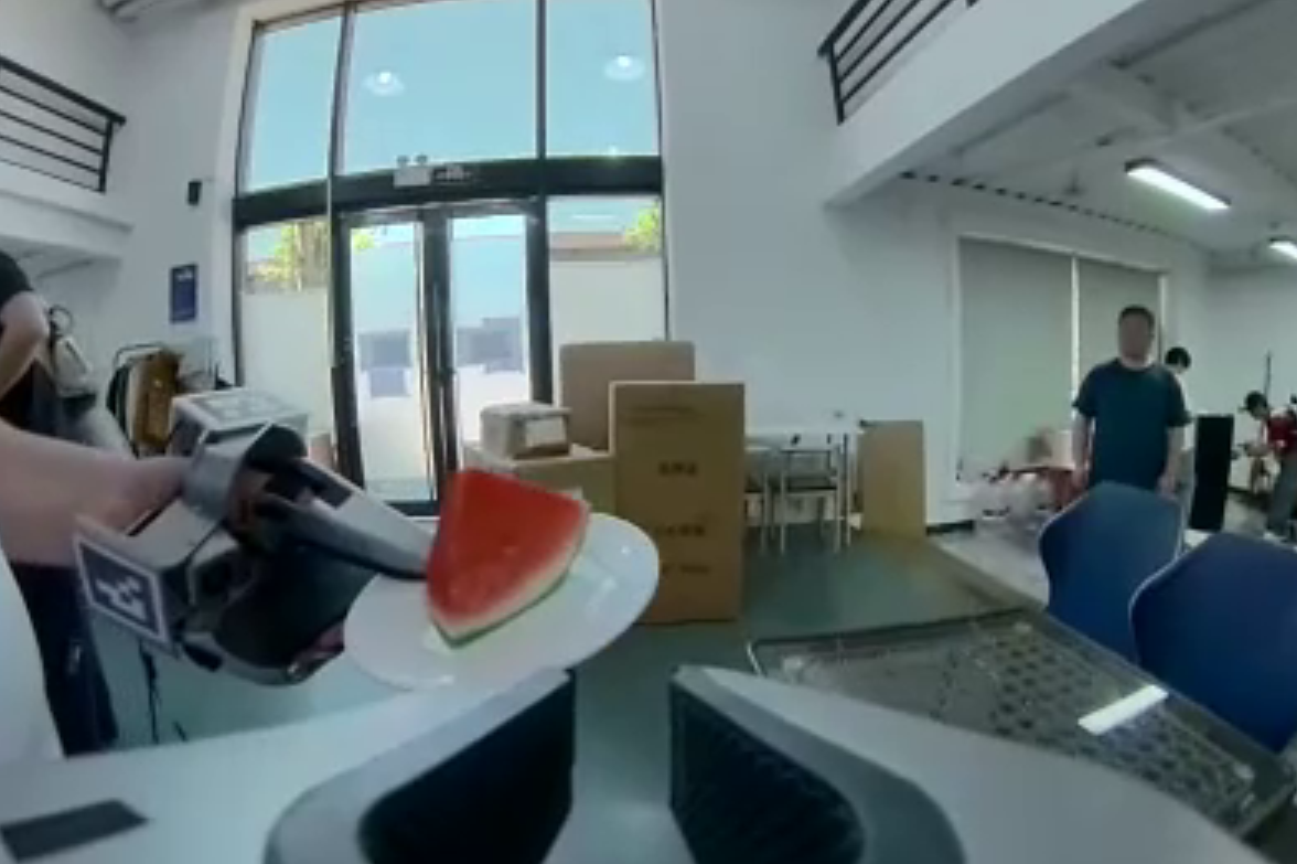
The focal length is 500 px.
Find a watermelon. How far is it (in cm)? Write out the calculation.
Location: (504, 537)
Edge pixels: (434, 547), (558, 583)
Span in pixels = sqrt((558 - 434)**2 + (583 - 547)**2) = 129 px
True span ~ 5.9 cm
Depth = focal length * true span / span in pixels = 500 * 5.9 / 129 = 22.9 cm
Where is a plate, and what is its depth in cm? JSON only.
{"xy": [607, 590], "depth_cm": 21.6}
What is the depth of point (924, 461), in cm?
359.8
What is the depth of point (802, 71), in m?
3.331
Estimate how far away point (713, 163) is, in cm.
344.4
